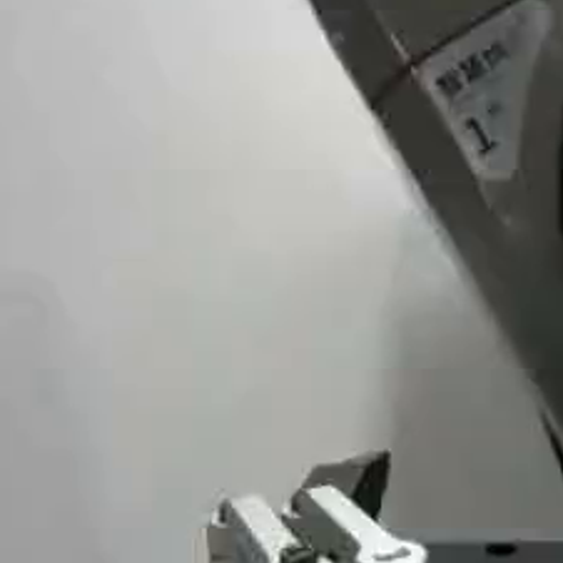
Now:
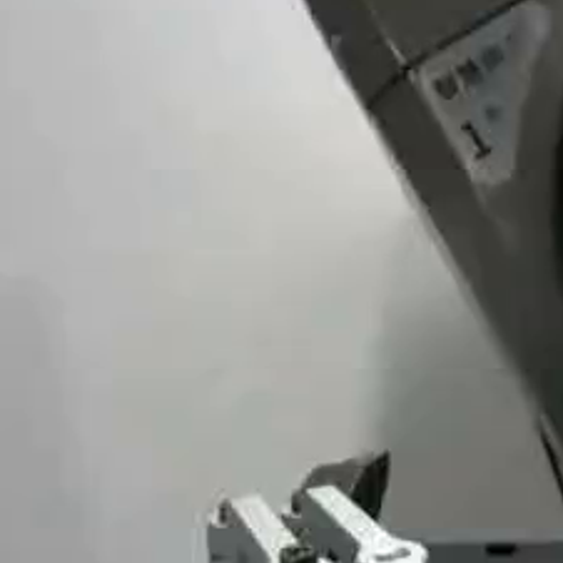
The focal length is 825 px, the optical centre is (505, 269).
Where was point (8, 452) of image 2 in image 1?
[17, 451]
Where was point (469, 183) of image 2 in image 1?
[474, 180]
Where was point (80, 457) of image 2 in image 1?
[88, 455]
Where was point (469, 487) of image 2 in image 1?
[475, 482]
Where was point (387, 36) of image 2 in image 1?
[390, 33]
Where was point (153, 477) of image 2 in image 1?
[160, 474]
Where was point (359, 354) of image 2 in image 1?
[365, 351]
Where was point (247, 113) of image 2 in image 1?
[250, 111]
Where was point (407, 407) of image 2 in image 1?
[412, 403]
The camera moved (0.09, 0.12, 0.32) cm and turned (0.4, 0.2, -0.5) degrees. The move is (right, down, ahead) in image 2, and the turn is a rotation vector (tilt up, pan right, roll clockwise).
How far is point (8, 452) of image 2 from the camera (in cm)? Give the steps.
Match in image 1: (17, 451)
Lens distortion: small
Without the rotation = (17, 451) rotated by (-0.4, -0.2, 0.5) degrees = (11, 453)
Disparity in x = 11 - 8 = 3 px, too small to triangulate
Depth by eye ≈ 144.9 cm
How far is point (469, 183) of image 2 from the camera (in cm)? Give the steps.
Match in image 1: (474, 180)
Lens distortion: small
Without the rotation = (474, 180) rotated by (-0.4, -0.2, 0.5) degrees = (472, 186)
Disparity in x = 472 - 469 = 3 px, too small to triangulate
Depth by eye ≈ 66.9 cm
